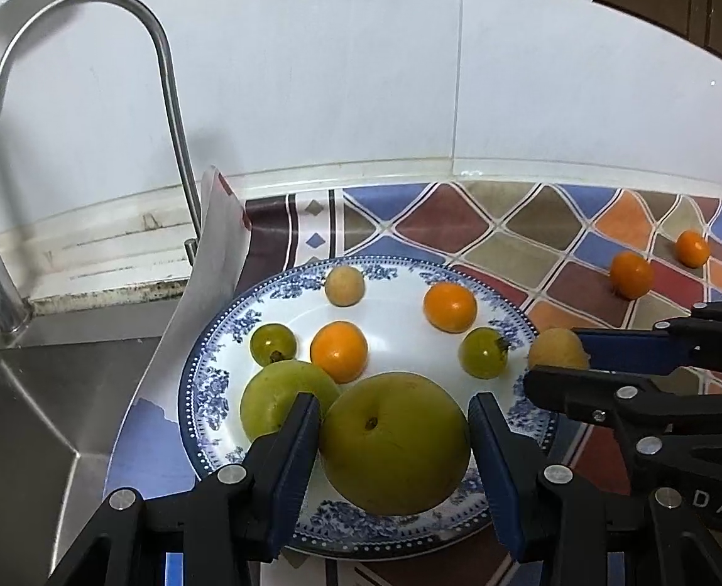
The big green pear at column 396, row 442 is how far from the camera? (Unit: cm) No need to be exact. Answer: 10
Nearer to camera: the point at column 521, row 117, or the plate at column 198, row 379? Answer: plate at column 198, row 379
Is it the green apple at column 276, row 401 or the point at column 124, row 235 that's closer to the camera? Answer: green apple at column 276, row 401
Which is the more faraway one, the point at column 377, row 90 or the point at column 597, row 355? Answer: point at column 377, row 90
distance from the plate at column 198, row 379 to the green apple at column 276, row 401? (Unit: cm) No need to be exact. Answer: 8
